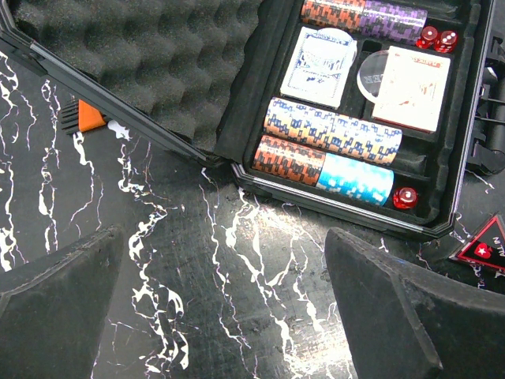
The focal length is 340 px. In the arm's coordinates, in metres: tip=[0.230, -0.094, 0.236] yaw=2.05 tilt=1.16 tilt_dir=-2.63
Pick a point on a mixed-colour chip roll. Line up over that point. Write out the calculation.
Mixed-colour chip roll: at (333, 130)
Going straight down, the gripper lands at: (242, 266)
Gap right in the image ~ 0.095 m
Gap up in the image ~ 0.131 m
Image right, in the arm's axes = (cos(yaw), sin(yaw)) = (cos(2.05), sin(2.05)) = (-0.461, 0.887)
Image up, in the arm's axes = (-sin(yaw), cos(yaw)) = (-0.887, -0.461)
Move = gap right * image right + gap up * image up = 0.095 * (-0.461, 0.887) + 0.131 * (-0.887, -0.461) = (-0.160, 0.024) m
Goal = tip + move = (0.230, -0.094) + (-0.160, 0.024) = (0.070, -0.070) m
Length of the move = sqrt((-0.160)**2 + 0.024**2) = 0.162 m
Lined up before moving (within 0.02 m)? 0.162 >= 0.02, so no
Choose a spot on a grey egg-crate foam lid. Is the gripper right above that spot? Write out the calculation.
Grey egg-crate foam lid: at (161, 64)
Going straight down, the gripper lands at: (242, 266)
Gap right in the image ~ -0.064 m
Gap up in the image ~ 0.164 m
Image right, in the arm's axes = (cos(yaw), sin(yaw)) = (cos(2.05), sin(2.05)) = (-0.461, 0.887)
Image up, in the arm's axes = (-sin(yaw), cos(yaw)) = (-0.887, -0.461)
Move = gap right * image right + gap up * image up = -0.064 * (-0.461, 0.887) + 0.164 * (-0.887, -0.461) = (-0.116, -0.132) m
Goal = tip + move = (0.230, -0.094) + (-0.116, -0.132) = (0.114, -0.226) m
Length of the move = sqrt((-0.116)**2 + (-0.132)**2) = 0.176 m
Lined up (within 0.02 m)? 0.176 >= 0.02, so no
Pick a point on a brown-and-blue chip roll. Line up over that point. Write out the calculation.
Brown-and-blue chip roll: at (334, 167)
Going straight down, the gripper lands at: (242, 266)
Gap right in the image ~ 0.094 m
Gap up in the image ~ 0.091 m
Image right, in the arm's axes = (cos(yaw), sin(yaw)) = (cos(2.05), sin(2.05)) = (-0.461, 0.887)
Image up, in the arm's axes = (-sin(yaw), cos(yaw)) = (-0.887, -0.461)
Move = gap right * image right + gap up * image up = 0.094 * (-0.461, 0.887) + 0.091 * (-0.887, -0.461) = (-0.124, 0.041) m
Goal = tip + move = (0.230, -0.094) + (-0.124, 0.041) = (0.106, -0.053) m
Length of the move = sqrt((-0.124)**2 + 0.041**2) = 0.131 m
Lined up before moving (within 0.02 m)? 0.131 >= 0.02, so no
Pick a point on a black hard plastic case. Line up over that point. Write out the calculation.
Black hard plastic case: at (342, 207)
Going straight down, the gripper lands at: (242, 266)
Gap right in the image ~ 0.097 m
Gap up in the image ~ 0.052 m
Image right, in the arm's axes = (cos(yaw), sin(yaw)) = (cos(2.05), sin(2.05)) = (-0.461, 0.887)
Image up, in the arm's axes = (-sin(yaw), cos(yaw)) = (-0.887, -0.461)
Move = gap right * image right + gap up * image up = 0.097 * (-0.461, 0.887) + 0.052 * (-0.887, -0.461) = (-0.091, 0.062) m
Goal = tip + move = (0.230, -0.094) + (-0.091, 0.062) = (0.139, -0.032) m
Length of the move = sqrt((-0.091)**2 + 0.062**2) = 0.110 m
Lined up before moving (within 0.02 m)? 0.110 >= 0.02, so no
